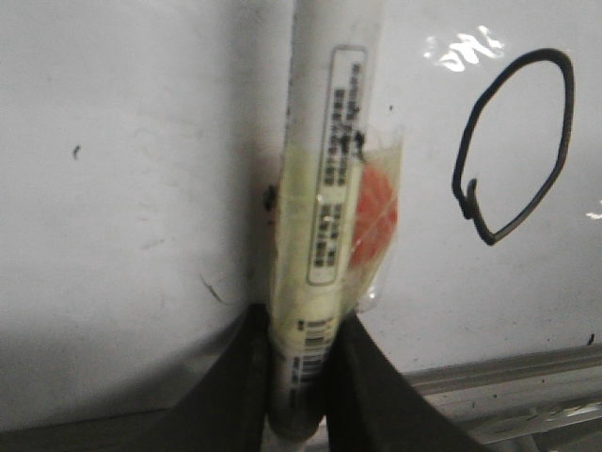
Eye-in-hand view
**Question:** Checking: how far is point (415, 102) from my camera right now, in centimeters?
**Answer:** I'd say 11.9 cm.

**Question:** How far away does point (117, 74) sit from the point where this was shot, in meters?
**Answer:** I'd say 0.098 m.

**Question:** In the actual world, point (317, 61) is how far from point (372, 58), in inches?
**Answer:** Looks like 1.2 in.

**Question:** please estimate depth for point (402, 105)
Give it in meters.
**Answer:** Roughly 0.119 m from the viewpoint.

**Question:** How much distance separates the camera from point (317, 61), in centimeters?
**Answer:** I'd estimate 7.9 cm.

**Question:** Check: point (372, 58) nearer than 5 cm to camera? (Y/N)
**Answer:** N.

